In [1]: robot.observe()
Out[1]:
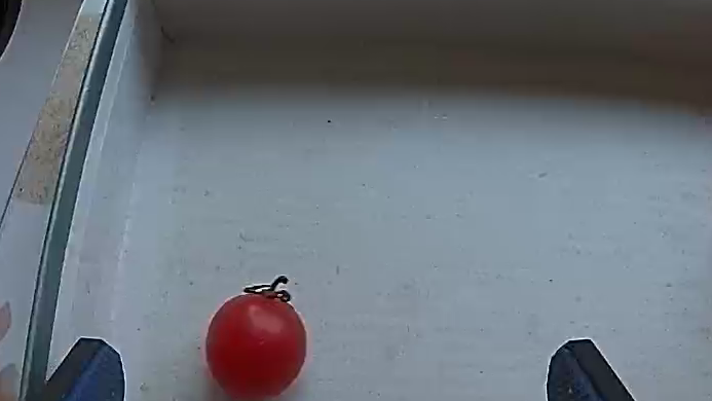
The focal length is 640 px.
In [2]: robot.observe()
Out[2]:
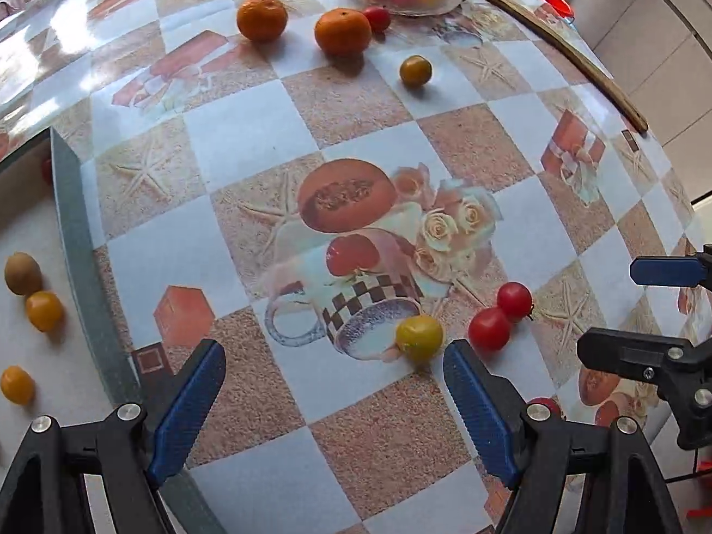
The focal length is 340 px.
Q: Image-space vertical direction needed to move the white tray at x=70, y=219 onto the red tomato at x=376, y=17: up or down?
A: Up
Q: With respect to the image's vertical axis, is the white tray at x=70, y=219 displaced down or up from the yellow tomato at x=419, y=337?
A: Up
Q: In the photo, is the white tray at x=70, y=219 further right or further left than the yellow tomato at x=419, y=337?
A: Left
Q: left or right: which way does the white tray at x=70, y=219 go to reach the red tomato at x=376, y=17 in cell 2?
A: Right
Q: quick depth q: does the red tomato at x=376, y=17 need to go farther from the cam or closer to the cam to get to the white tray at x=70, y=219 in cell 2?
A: Closer
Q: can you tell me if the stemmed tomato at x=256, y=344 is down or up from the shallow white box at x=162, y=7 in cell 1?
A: Down
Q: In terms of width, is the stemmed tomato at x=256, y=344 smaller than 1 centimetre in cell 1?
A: No
